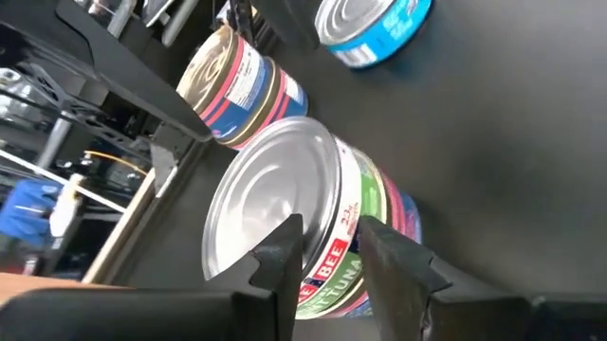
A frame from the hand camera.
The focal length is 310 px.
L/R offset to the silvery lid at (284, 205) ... 1.9 centimetres left
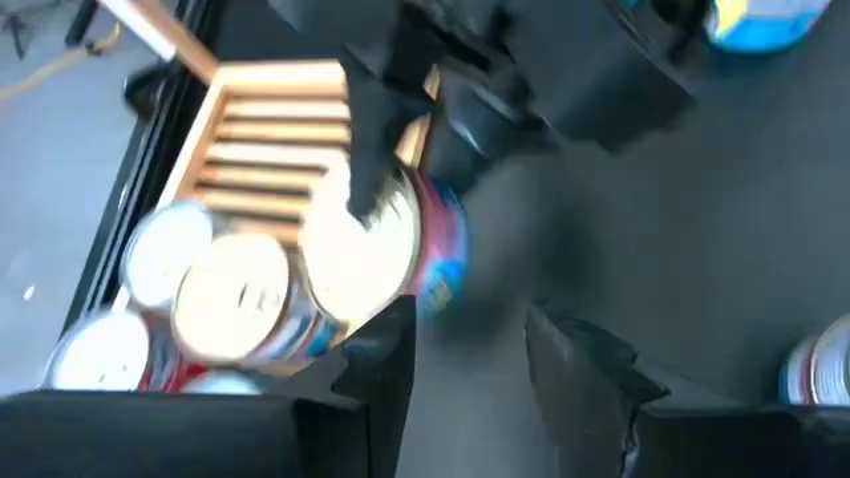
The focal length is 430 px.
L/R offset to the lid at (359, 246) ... 4.3 centimetres left
